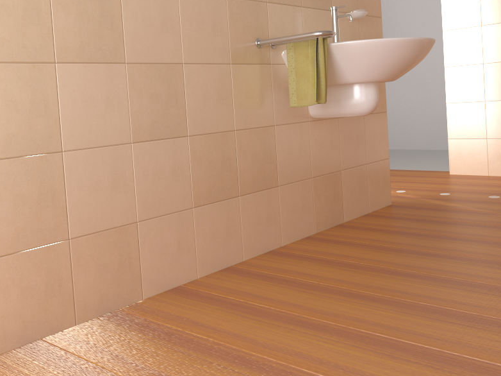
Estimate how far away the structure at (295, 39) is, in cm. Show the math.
Endpoints: (256, 44), (335, 34)
True span ≈ 32.8 cm
Span in the image = √((335 − 256)² + (44 − 34)²) = 80 px
Focal length ≈ 570 px
Distance from the camera = focal length × true span ÷ span in the image = 570 × 32.8 ÷ 80 = 233.7 cm
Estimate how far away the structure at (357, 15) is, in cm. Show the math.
Endpoints: (345, 15), (364, 9)
True span ≈ 10.2 cm
Span in the image = √((364 − 345)² + (15 − 9)²) = 20 px
Distance from the camera = focal length × true span ÷ span in the image = 570 × 10.2 ÷ 20 = 290.7 cm
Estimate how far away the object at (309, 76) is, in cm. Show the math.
Endpoints: (306, 40), (309, 105)
True span ≈ 27.1 cm
Span in the image = √((309 − 306)² + (105 − 40)²) = 65 px
Distance from the camera = focal length × true span ÷ span in the image = 570 × 27.1 ÷ 65 = 237.6 cm
